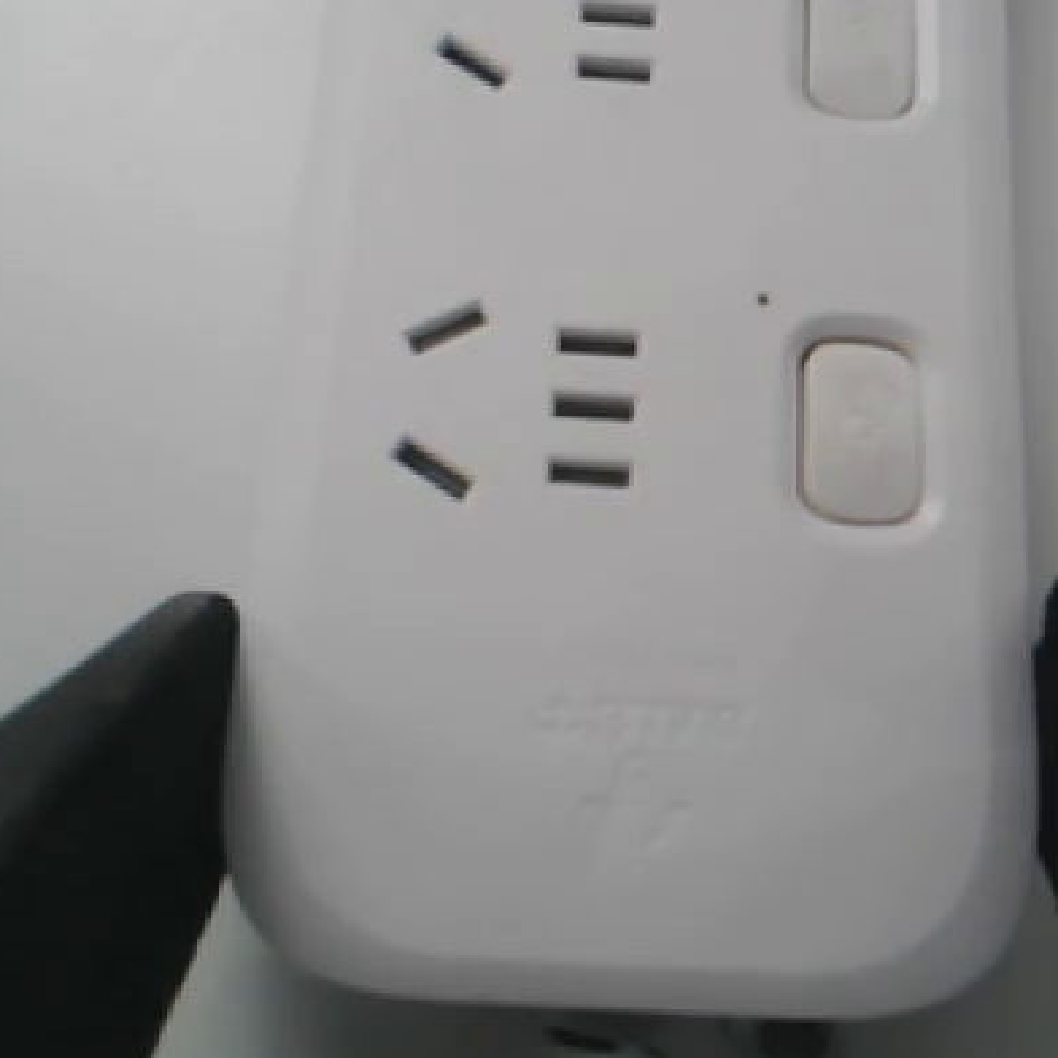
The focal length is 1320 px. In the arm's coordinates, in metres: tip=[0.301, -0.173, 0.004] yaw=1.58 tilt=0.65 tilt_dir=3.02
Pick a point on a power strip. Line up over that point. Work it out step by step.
Power strip: at (630, 470)
Going straight down, the gripper lands at: (643, 736)
Offset right in the image ≈ -0.003 m
Offset up in the image ≈ 0.022 m
Image right, in the arm's axes = (cos(yaw), sin(yaw)) = (cos(1.58), sin(1.58)) = (-0.009, 1.000)
Image up, in the arm's axes = (-sin(yaw), cos(yaw)) = (-1.000, -0.009)
Move = offset right × image right + offset up × image up = -0.003 × (-0.009, 1.000) + 0.022 × (-1.000, -0.009) = (-0.022, -0.003) m
New position = tip + move = (0.301, -0.173) + (-0.022, -0.003) = (0.279, -0.176) m
Length of the move = √((-0.022)² + (-0.003)²) = 0.022 m
Lined up before moving (within 0.02 m)? 0.022 ≥ 0.02, so no
